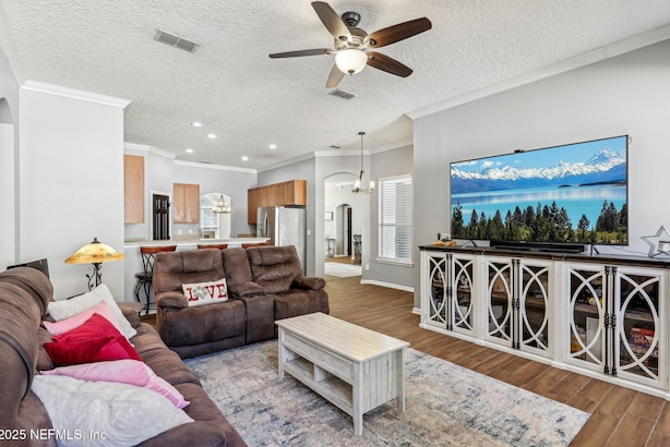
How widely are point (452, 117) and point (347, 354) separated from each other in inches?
137

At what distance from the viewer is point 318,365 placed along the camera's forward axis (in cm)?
244

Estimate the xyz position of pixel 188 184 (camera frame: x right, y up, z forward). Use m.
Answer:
(-3.73, 0.99, 8.27)

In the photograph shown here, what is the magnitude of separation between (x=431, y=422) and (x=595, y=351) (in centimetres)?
180

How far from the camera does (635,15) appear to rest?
101 inches

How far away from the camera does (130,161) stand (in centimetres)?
574

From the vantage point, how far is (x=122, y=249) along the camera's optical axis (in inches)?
164

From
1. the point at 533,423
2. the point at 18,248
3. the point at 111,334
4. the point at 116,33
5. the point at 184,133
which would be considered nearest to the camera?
the point at 111,334

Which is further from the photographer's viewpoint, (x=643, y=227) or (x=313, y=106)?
(x=313, y=106)

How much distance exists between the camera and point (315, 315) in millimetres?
3113

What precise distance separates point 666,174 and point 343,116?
12.0 feet

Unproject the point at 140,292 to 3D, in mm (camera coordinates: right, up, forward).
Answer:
(-2970, -1054, 4960)

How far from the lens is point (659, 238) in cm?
278

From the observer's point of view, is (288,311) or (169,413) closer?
(169,413)

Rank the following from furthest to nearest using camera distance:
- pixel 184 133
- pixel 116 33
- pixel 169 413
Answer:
1. pixel 184 133
2. pixel 116 33
3. pixel 169 413

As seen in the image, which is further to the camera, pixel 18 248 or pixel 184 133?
pixel 184 133

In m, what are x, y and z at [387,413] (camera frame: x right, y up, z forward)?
(0.38, -1.35, 2.32)

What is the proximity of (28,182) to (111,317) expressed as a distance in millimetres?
2468

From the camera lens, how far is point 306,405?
2.42 metres

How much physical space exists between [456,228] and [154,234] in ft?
20.0

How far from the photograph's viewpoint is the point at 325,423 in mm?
2198

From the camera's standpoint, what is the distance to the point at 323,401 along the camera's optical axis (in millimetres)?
2466

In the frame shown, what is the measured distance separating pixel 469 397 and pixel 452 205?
2.37m
